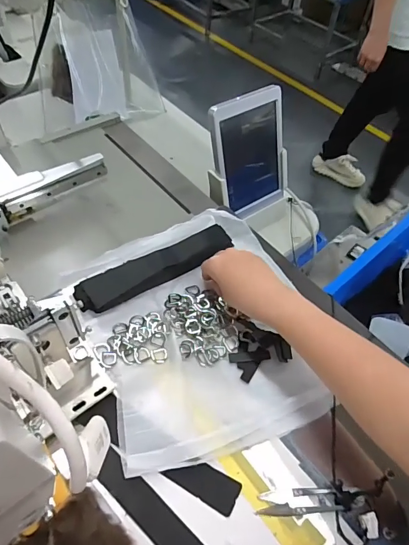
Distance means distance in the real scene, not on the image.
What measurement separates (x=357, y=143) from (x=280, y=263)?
5.232ft

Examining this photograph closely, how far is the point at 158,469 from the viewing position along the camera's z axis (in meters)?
0.38

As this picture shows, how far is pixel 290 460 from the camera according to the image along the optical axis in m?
0.41

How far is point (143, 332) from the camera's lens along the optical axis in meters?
0.47

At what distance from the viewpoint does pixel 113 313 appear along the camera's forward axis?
0.49 metres

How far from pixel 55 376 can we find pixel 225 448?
7.98 inches

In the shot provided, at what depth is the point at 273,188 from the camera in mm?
749

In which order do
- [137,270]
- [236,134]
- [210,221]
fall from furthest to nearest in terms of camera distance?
[236,134]
[210,221]
[137,270]

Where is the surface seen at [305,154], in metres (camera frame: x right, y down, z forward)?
(0.541, -0.637, 2.100)

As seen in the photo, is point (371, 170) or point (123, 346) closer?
point (123, 346)

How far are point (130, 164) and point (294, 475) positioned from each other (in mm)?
515

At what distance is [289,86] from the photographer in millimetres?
2038

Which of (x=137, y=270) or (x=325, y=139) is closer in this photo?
(x=137, y=270)

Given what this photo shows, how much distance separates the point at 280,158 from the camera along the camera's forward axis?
726 millimetres

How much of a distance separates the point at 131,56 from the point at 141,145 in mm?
326

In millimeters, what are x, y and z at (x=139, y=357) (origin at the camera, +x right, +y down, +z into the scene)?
(-76, 100, 458)

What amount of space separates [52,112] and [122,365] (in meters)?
0.66

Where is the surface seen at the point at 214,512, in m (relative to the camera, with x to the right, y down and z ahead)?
(0.009, 0.230, 0.374)

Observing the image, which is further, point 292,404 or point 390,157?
point 390,157

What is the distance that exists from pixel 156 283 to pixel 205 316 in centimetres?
8.1

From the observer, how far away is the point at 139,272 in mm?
512

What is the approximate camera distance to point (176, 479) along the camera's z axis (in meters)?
0.39

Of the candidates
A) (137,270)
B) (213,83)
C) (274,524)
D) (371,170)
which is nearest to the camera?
(274,524)
